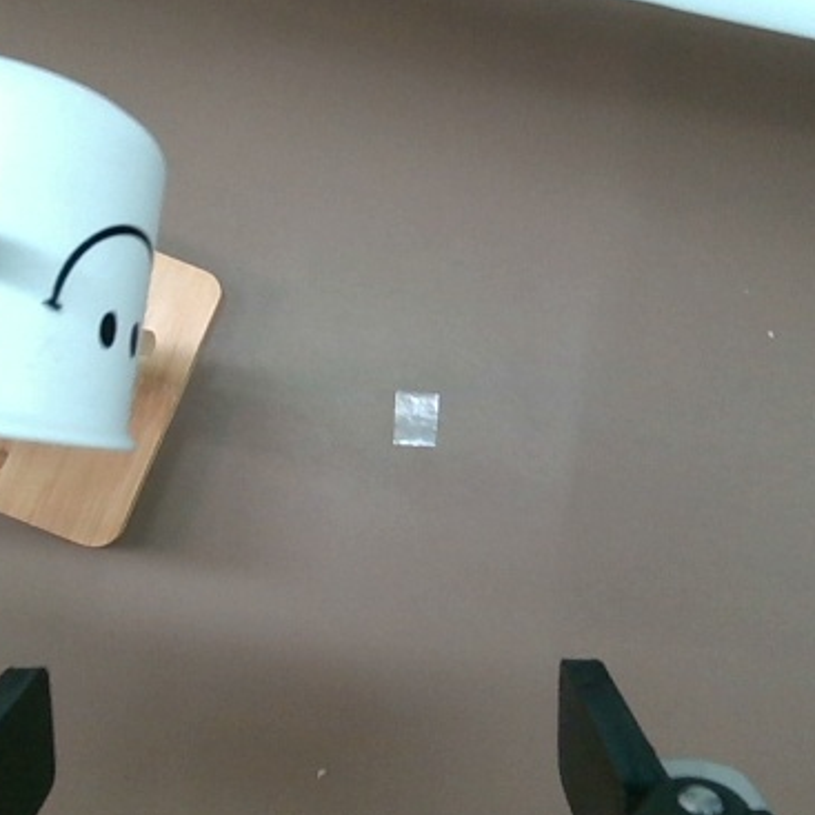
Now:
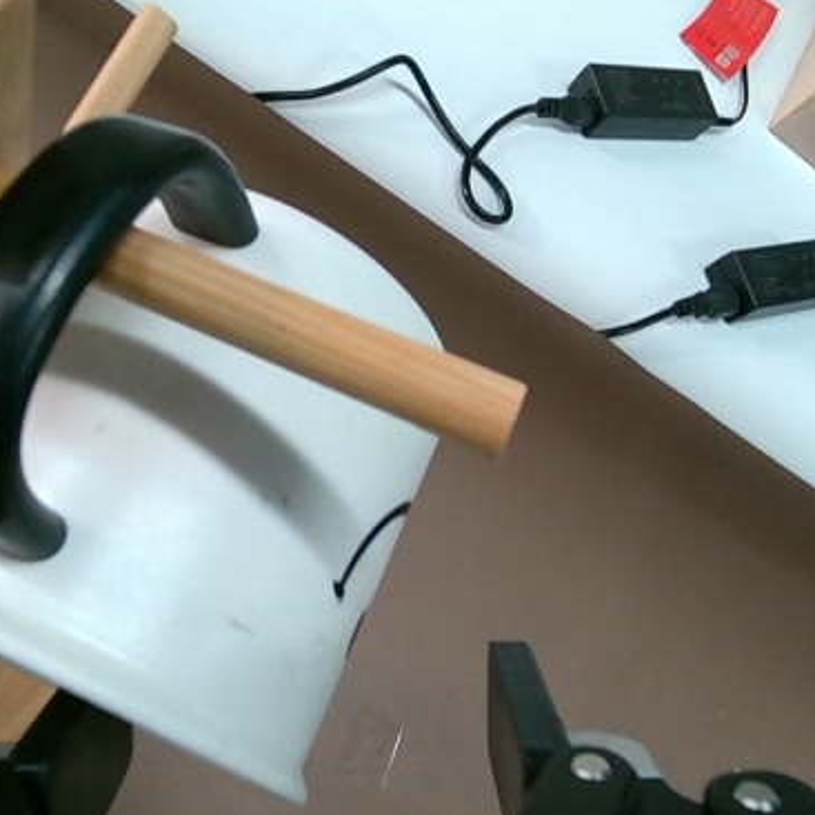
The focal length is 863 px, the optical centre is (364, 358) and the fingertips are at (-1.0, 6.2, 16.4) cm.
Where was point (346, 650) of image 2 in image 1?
[100, 342]
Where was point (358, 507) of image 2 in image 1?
[46, 245]
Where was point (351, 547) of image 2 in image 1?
[51, 273]
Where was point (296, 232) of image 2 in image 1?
out of view
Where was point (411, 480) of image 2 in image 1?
[122, 208]
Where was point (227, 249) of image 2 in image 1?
out of view
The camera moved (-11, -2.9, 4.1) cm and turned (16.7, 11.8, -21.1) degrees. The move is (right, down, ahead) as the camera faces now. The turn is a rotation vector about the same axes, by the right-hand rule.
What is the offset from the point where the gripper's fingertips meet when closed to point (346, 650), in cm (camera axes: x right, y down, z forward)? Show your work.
In image 1: (100, 342)
Lens distortion: small
Without the rotation = (100, 342) rotated by (-16.7, -11.8, 21.1) degrees = (-138, 462)
Parallax in x = -138 - 346 = -484 px
Pixels from centre = -138 - 364 = -502 px
Depth = (focal length * move right - pixels from centre * move ahead) / parallax = (863 * (-11) - (-502) * 4.1) / (-484) = (-9493 - (-2058.2)) / (-484) = -7434.8 / (-484) = 15.4 cm
Right of the camera = (x - centre x) * depth / focal length = (346 - 364) * 15.4 / 863 = -0.3 cm
Down from the camera = (y - centre y) * depth / focal length = (650 - 358) * 15.4 / 863 = 5.2 cm
Offset = (right, down, depth) - fingertips = (-0.3, 5.2, 15.4) - (-1.0, 6.2, 16.4) = (0.7, -1.0, -1.0) cm
Between the fingers? maybe
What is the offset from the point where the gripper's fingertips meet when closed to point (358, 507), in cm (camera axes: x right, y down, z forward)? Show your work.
In image 1: (46, 245)
Lens distortion: small
Without the rotation = (46, 245) rotated by (-16.7, -11.8, 21.1) degrees = (-143, 343)
Parallax in x = -143 - 358 = -501 px
Pixels from centre = -143 - 364 = -507 px
Depth = (focal length * move right - pixels from centre * move ahead) / parallax = (863 * (-11) - (-507) * 4.1) / (-501) = (-9493 - (-2078.7)) / (-501) = -7414.3 / (-501) = 14.8 cm
Right of the camera = (x - centre x) * depth / focal length = (358 - 364) * 14.8 / 863 = -0.1 cm
Down from the camera = (y - centre y) * depth / focal length = (507 - 358) * 14.8 / 863 = 2.6 cm
Offset = (right, down, depth) - fingertips = (-0.1, 2.6, 14.8) - (-1.0, 6.2, 16.4) = (0.9, -3.6, -1.6) cm
Between the fingers? no
